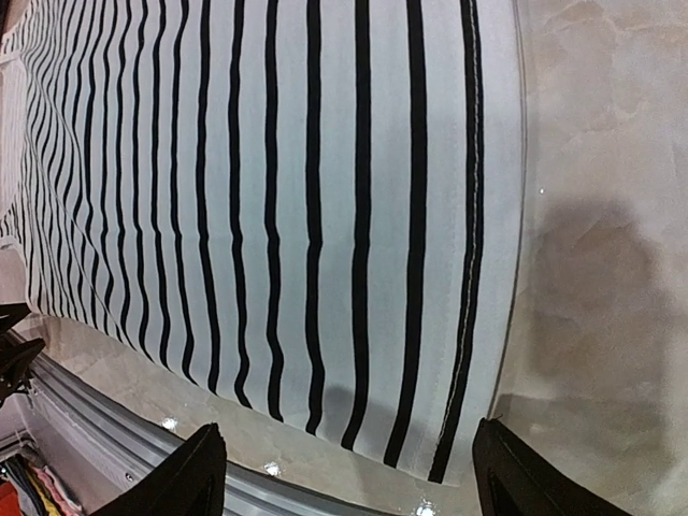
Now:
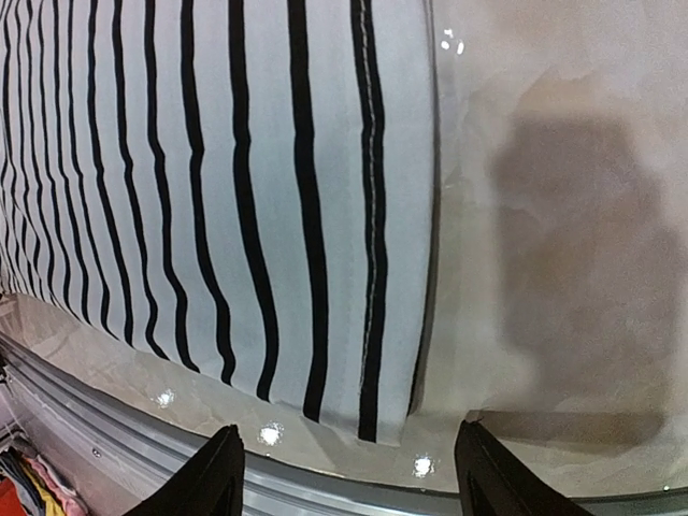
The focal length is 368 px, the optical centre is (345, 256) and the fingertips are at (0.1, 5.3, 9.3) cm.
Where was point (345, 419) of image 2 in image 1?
[420, 464]
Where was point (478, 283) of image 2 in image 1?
[532, 367]
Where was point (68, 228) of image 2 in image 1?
[153, 277]
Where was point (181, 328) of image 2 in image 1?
[274, 385]
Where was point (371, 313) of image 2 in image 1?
[455, 385]
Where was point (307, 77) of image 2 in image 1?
[425, 205]
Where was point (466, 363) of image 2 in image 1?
[516, 424]
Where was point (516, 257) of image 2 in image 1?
[560, 350]
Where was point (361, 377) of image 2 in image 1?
[441, 432]
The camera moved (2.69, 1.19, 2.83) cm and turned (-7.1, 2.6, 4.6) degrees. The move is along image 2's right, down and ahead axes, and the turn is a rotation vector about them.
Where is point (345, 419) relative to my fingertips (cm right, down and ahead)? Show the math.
Match in image 1: (420, 464)
Lens distortion: too large to triangulate
Estimated depth ≈ 10.9 cm
Right of the camera ≈ 0.0 cm
Down from the camera ≈ 5.2 cm
From the fingertips = (right, down, depth) - fingertips = (0.0, 5.2, 10.9) - (0.1, 5.3, 9.3) = (-0.1, -0.1, 1.6) cm
Would the fingertips close on that exact spot? maybe
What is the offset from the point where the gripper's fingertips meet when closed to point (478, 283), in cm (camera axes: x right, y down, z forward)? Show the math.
Match in image 1: (532, 367)
Lens distortion: too large to triangulate
Estimated depth ≈ 8.3 cm
Right of the camera ≈ 3.2 cm
Down from the camera ≈ 0.6 cm
From the fingertips = (right, down, depth) - fingertips = (3.2, 0.6, 8.3) - (0.1, 5.3, 9.3) = (3.1, -4.7, -1.0) cm
Would the fingertips close on that exact spot? no
